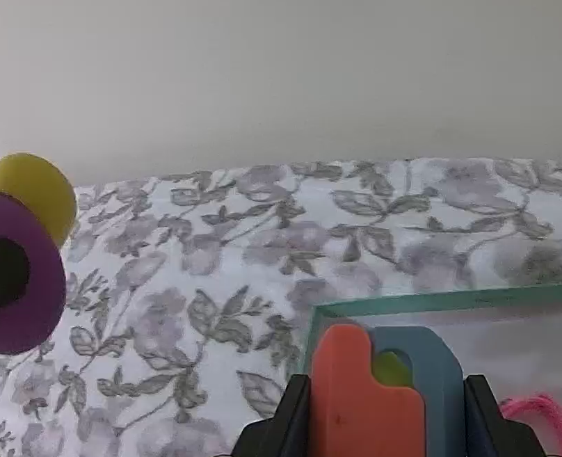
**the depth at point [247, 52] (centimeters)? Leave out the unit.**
42

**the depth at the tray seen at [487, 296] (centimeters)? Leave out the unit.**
23

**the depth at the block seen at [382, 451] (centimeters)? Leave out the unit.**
9

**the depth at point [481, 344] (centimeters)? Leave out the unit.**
23

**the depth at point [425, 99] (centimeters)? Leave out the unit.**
38

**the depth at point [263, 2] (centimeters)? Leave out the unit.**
38

